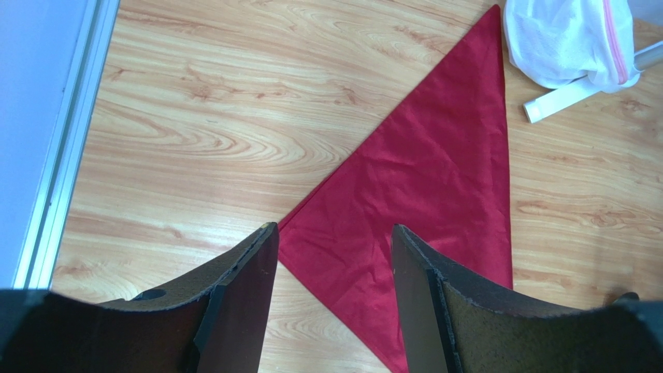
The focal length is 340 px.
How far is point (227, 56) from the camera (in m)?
0.410
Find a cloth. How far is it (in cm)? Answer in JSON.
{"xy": [422, 177], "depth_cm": 44.6}
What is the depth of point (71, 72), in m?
0.373
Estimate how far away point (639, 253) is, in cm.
50.8
